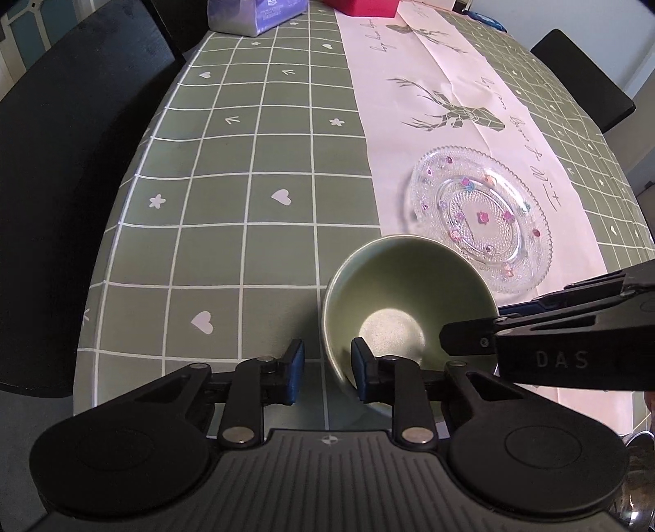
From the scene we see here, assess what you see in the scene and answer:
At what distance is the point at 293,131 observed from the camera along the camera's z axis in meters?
0.258

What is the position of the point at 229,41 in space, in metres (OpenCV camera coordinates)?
(-0.142, -0.335, 0.330)

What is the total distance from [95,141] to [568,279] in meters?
0.479

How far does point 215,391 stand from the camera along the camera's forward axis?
3.39 inches

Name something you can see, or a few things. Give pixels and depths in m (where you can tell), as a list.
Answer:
- purple tissue pack (254, 16): 0.313 m
- red box (359, 7)
- pale pink runner (430, 81): 0.339 m
- dining table (245, 172): 0.232 m

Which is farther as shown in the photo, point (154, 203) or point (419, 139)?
point (419, 139)

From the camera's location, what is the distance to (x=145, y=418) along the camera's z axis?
0.058m

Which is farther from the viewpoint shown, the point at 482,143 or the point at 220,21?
the point at 220,21

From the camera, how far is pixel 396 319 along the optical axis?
0.184 metres

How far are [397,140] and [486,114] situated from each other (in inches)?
6.92

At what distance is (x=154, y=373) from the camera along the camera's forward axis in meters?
0.163

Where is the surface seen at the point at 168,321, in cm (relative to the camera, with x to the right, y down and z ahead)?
(-10.3, 3.1, 17.8)

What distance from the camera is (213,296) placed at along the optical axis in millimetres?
189

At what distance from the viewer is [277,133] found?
0.836 feet

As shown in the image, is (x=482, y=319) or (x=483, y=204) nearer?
(x=482, y=319)

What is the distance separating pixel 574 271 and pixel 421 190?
0.625 feet

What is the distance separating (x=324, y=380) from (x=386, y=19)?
0.636 meters

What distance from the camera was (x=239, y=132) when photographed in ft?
0.823
